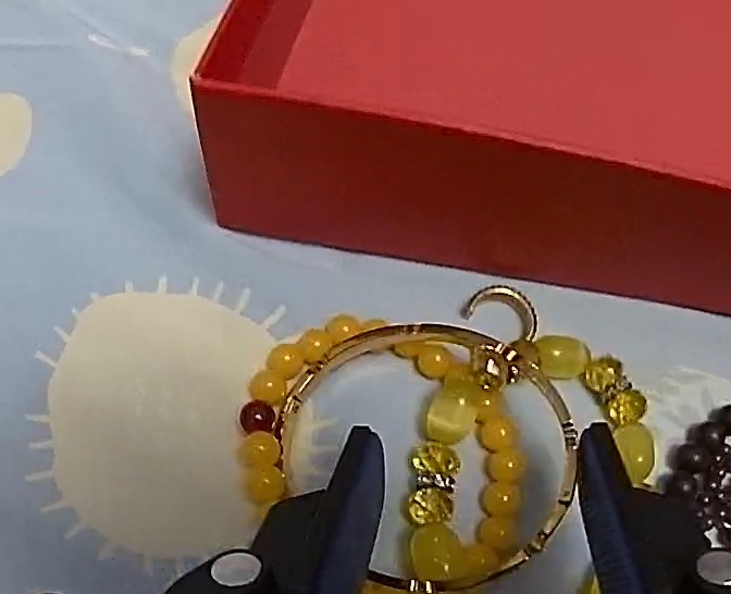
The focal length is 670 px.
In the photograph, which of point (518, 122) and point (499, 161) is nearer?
point (499, 161)

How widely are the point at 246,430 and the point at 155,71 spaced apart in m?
0.11

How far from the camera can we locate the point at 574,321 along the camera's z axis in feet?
0.51

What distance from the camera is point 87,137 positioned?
0.17 m

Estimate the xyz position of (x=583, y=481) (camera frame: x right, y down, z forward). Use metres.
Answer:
(0.037, 0.033, 0.109)

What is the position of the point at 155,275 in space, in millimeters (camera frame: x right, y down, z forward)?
(-50, -5, 154)

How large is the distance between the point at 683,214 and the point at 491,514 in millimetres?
74

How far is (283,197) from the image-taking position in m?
0.14

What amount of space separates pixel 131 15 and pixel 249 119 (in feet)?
0.36

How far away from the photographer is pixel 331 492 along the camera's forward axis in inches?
3.86

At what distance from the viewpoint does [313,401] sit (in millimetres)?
143

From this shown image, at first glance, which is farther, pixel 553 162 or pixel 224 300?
pixel 224 300

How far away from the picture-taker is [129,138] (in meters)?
0.17

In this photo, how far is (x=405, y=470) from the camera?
5.39 inches

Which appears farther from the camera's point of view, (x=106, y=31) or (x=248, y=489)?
(x=106, y=31)

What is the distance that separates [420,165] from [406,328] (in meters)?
0.04

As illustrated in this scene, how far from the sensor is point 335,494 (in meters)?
0.10

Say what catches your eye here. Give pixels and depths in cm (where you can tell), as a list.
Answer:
- thin gold bangle (412, 336)
- empty red box (586, 224): 13.5 cm
